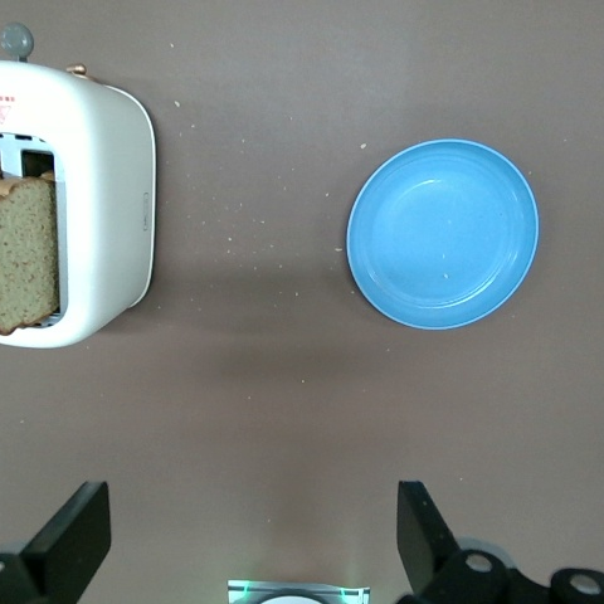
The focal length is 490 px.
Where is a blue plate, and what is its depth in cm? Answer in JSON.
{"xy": [442, 235], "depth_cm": 52.1}
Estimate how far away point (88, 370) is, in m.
0.583
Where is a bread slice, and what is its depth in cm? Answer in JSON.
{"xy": [3, 242], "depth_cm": 33.2}
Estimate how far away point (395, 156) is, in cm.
48.4
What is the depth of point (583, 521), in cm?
62.3
